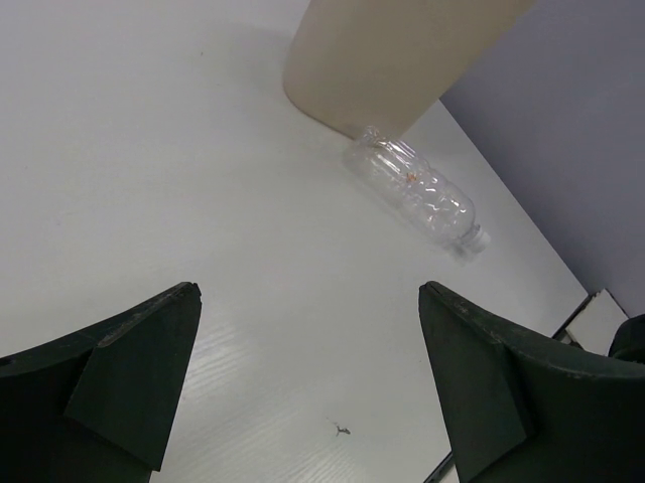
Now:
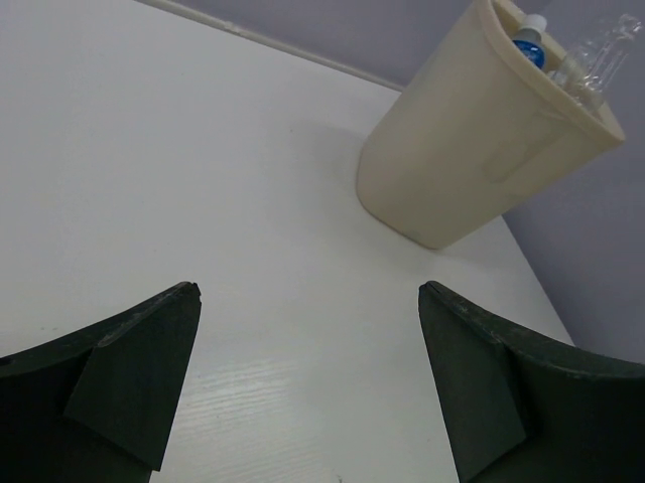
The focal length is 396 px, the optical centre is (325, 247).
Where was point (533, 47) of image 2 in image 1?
out of view
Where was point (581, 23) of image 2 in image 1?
out of view
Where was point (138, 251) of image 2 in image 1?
[33, 230]
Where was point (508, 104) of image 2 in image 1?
out of view
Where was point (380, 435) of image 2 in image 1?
[369, 368]
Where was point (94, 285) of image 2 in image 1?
out of view
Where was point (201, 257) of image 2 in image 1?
[118, 222]
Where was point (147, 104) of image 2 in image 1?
out of view
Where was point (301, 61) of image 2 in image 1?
out of view
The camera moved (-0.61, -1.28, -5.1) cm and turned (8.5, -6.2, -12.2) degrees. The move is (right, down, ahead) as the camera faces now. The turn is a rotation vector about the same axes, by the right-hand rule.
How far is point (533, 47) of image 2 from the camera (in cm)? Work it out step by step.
Match in image 1: out of view, so can't triangulate
Estimated depth ≈ 45.2 cm
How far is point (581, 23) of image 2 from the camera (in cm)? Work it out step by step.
Match in image 1: out of view, so can't triangulate
Estimated depth ≈ 71.9 cm
